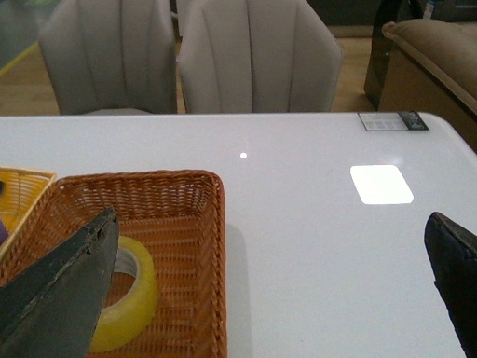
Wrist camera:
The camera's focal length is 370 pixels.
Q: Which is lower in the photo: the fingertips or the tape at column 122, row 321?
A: the tape at column 122, row 321
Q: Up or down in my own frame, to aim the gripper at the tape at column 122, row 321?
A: down
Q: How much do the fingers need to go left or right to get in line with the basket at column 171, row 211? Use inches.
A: left by 4.3 in
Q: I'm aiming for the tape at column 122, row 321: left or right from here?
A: left
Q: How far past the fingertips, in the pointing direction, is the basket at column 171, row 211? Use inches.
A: 13.0 in
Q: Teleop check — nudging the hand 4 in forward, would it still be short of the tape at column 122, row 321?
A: yes
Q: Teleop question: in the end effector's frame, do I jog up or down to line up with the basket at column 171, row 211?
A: down
